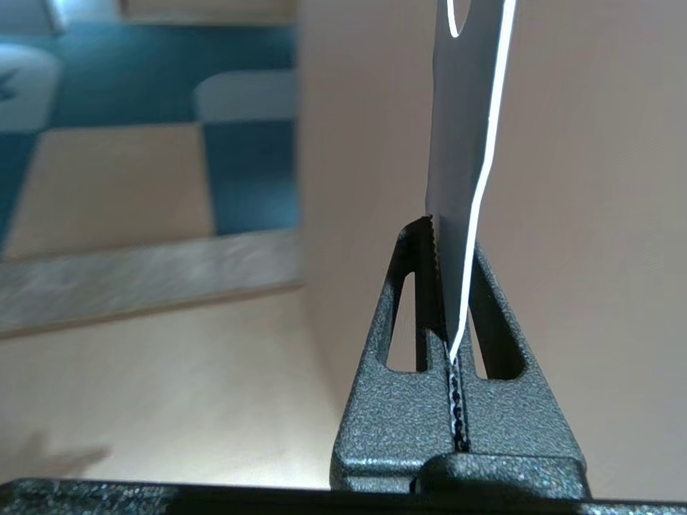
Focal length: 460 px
1. Report the depth value at the surface at <111, 213>.
(1) 5 feet
(2) 3 feet
(3) 7 feet
(1)
2. Give me the depth of the surface at <572, 383>. A rough figure will do.
1 foot.
3. Which of the two, the surface at <653, 40> or the surface at <179, 84>, is further from the camera?
(1) the surface at <179, 84>
(2) the surface at <653, 40>
(1)
4. Tell me which of the surface at <24, 187> and the surface at <31, 58> sits nearer to the lens.
(1) the surface at <31, 58>
(2) the surface at <24, 187>
(2)
5. Is the surface at <229, 272> nearer than 2 feet to the camera or not?
(1) No
(2) Yes
(1)
